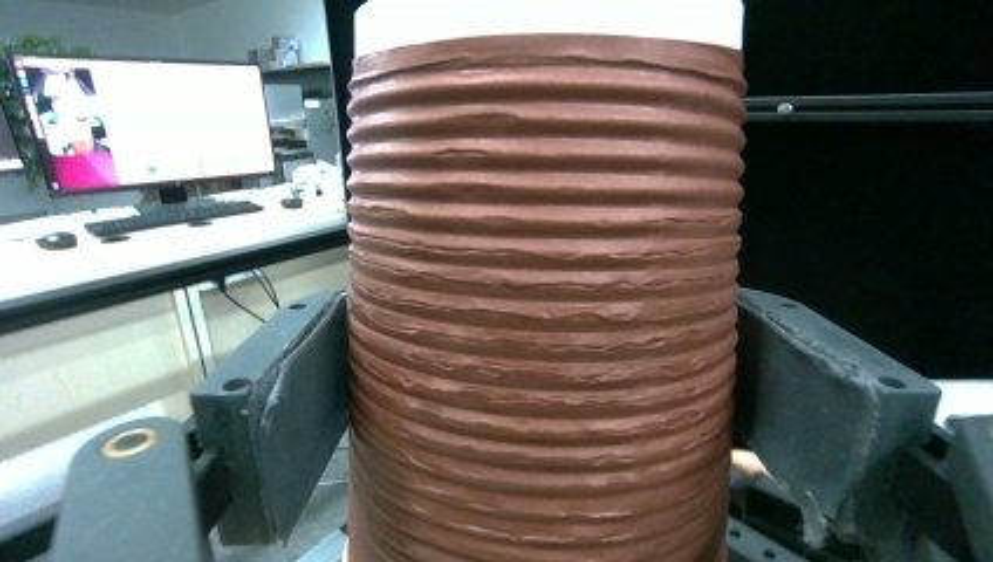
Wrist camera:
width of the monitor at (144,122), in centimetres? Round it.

34 centimetres

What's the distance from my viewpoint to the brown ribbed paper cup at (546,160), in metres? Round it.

0.06 metres

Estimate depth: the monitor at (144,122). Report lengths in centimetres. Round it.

143 centimetres

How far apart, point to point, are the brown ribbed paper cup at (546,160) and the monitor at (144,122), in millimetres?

1753 millimetres

